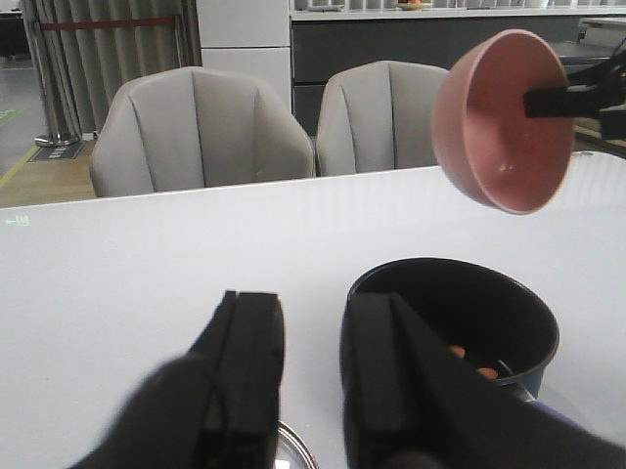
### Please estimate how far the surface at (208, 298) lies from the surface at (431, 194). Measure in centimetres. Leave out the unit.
46

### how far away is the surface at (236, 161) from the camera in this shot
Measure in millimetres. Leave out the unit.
1151

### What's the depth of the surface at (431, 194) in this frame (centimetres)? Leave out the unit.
85

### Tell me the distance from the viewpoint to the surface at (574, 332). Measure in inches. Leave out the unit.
20

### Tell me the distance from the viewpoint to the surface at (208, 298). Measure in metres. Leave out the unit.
0.57

